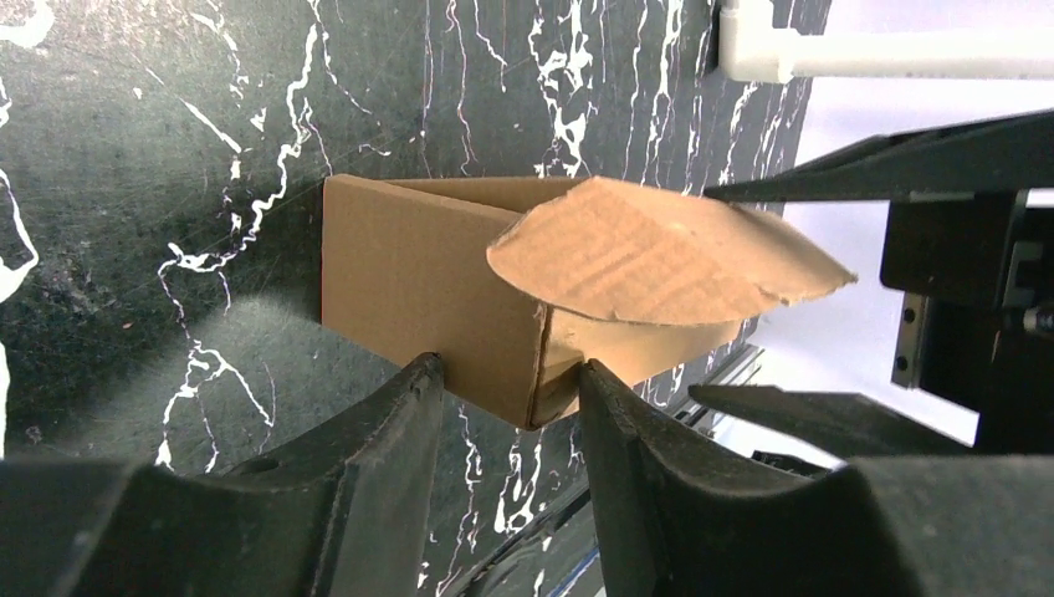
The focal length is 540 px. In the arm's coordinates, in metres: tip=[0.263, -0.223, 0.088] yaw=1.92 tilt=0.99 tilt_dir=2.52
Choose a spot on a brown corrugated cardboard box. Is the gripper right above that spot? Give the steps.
Brown corrugated cardboard box: at (455, 285)
Going straight down, the gripper lands at: (508, 367)
Offset right in the image ≈ -0.009 m
Offset up in the image ≈ 0.025 m
Image right, in the arm's axes = (cos(yaw), sin(yaw)) = (cos(1.92), sin(1.92)) = (-0.342, 0.940)
Image up, in the arm's axes = (-sin(yaw), cos(yaw)) = (-0.940, -0.342)
Move = offset right × image right + offset up × image up = -0.009 × (-0.342, 0.940) + 0.025 × (-0.940, -0.342) = (-0.020, -0.017) m
Target = tip + move = (0.263, -0.223) + (-0.020, -0.017) = (0.243, -0.240) m
Length of the move = √((-0.020)² + (-0.017)²) = 0.026 m
Lined up (within 0.02 m)? 0.026 ≥ 0.02, so no
